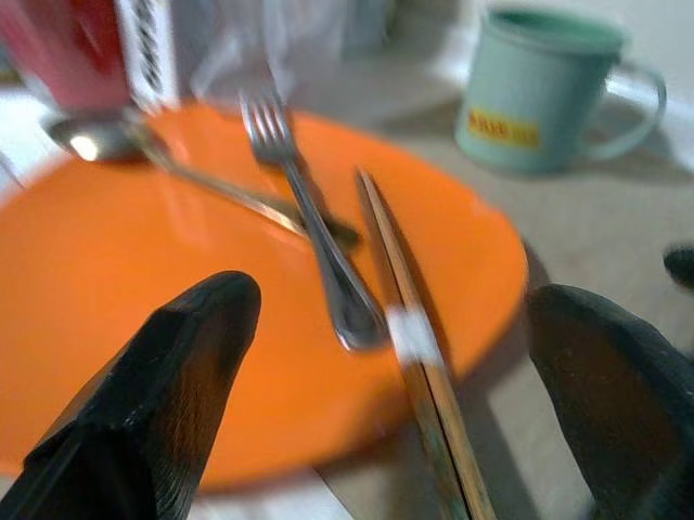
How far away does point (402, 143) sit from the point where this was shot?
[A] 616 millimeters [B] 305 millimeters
B
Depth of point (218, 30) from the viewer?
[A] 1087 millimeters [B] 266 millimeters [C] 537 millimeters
B
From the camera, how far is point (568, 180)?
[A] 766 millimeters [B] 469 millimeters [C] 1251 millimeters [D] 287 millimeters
D
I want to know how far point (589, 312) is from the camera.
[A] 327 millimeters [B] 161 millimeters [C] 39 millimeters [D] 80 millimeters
D
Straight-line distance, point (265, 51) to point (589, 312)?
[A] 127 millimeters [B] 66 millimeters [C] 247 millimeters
C
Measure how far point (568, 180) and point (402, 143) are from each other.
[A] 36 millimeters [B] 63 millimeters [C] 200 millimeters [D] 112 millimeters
D
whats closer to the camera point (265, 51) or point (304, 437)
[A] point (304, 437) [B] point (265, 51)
A
